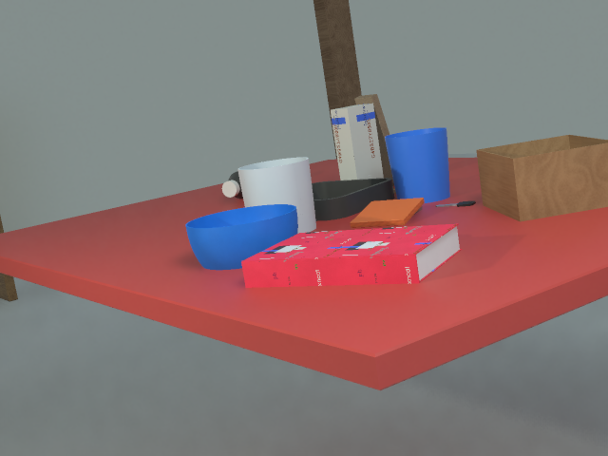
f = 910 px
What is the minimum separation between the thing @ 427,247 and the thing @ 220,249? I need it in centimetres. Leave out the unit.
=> 1.3
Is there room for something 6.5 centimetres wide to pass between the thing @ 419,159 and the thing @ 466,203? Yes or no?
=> no
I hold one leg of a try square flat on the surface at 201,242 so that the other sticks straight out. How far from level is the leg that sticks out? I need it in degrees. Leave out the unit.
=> 6
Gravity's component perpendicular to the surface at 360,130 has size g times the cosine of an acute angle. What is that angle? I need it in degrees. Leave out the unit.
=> 90
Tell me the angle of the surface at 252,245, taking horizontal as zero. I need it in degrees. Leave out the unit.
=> 79
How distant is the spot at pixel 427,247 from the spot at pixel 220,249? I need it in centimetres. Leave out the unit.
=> 27.4
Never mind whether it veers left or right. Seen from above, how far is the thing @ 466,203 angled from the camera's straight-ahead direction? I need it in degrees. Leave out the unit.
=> 66
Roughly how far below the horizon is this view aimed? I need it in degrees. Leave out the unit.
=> 10
